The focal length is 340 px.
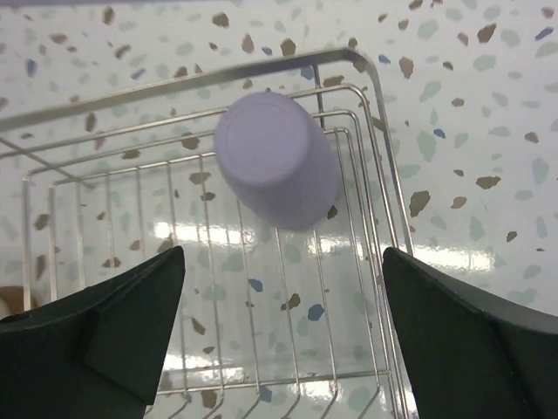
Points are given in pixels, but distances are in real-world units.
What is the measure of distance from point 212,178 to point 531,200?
0.275 metres

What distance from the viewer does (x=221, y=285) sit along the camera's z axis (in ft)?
1.011

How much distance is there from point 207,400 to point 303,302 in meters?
0.120

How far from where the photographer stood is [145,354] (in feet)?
0.352

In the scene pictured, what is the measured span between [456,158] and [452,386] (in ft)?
0.807

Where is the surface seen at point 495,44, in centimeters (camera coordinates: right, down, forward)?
(18.4, -15.0, 29.8)

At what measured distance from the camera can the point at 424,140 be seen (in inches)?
11.69

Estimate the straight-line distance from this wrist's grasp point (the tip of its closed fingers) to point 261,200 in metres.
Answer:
0.055

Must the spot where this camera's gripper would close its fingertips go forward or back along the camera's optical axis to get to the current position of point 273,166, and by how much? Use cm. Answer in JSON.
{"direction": "forward", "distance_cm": 2.6}

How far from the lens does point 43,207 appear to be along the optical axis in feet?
1.133

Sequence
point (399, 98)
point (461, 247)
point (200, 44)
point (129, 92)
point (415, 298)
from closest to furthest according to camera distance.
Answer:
1. point (415, 298)
2. point (129, 92)
3. point (461, 247)
4. point (399, 98)
5. point (200, 44)

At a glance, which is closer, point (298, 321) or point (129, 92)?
point (129, 92)

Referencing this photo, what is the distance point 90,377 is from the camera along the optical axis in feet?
0.255

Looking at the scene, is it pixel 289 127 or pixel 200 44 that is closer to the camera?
pixel 289 127

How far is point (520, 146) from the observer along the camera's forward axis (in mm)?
284

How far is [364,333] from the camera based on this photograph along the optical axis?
28.5cm

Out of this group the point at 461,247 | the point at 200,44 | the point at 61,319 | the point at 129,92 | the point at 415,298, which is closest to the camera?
the point at 61,319

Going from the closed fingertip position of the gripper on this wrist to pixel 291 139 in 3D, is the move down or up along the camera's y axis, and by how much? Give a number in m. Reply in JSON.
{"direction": "up", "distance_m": 0.056}

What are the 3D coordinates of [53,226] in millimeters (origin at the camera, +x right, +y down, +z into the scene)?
(-234, 12, 341)

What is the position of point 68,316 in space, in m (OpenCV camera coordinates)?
(-0.047, 0.022, 0.074)

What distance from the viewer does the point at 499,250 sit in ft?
0.909

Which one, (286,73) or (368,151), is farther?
(286,73)

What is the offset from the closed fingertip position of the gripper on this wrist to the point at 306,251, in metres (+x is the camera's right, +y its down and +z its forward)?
(0.019, 0.014, 0.151)

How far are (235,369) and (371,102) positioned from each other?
26.5cm

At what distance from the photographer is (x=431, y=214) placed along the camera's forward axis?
0.946 feet

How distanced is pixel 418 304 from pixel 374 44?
28.0 centimetres

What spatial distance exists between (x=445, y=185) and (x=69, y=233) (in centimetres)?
35.6
